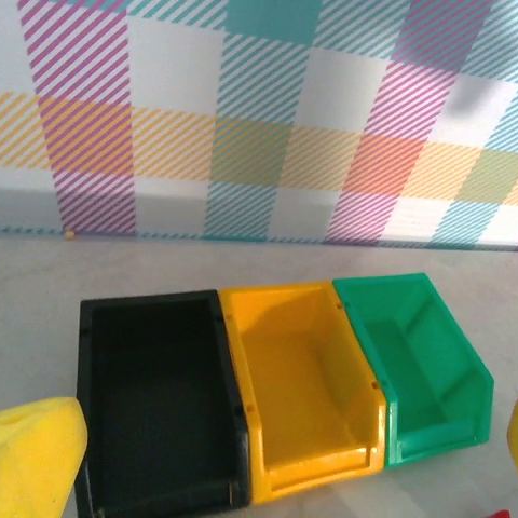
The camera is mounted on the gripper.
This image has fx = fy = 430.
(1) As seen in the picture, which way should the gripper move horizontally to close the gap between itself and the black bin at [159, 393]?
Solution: left
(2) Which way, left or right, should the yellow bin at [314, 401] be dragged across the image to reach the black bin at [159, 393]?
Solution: left
